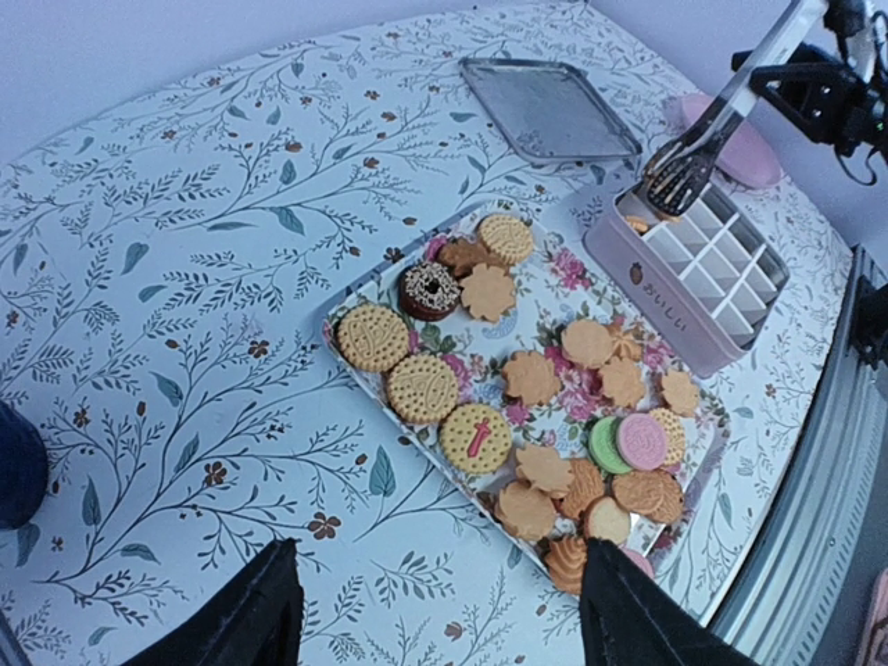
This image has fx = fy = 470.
### If the gripper and the dotted round cookie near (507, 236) were listed in the camera's left-to-right order, would the dotted round cookie come last?
yes

### For 'the gripper does not have the dotted round cookie on its ___ side' to be inaccurate in the camera view, which word goes in the blank, right or left?
right

